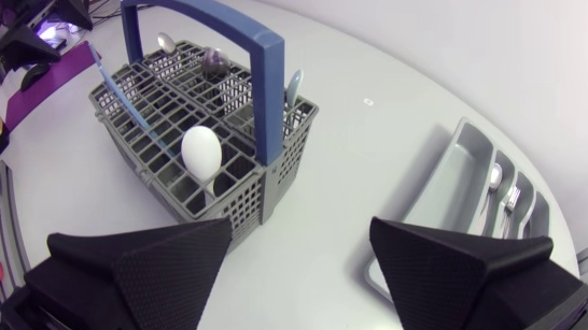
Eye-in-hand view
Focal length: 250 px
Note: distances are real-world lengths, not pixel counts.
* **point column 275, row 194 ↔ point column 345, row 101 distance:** 10.3 inches
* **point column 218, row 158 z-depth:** 6.1 inches
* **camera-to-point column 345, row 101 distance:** 16.8 inches
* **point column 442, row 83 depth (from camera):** 21.7 inches
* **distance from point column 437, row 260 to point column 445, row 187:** 13.6 inches
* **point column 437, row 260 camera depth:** 2.2 inches
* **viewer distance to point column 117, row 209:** 9.8 inches
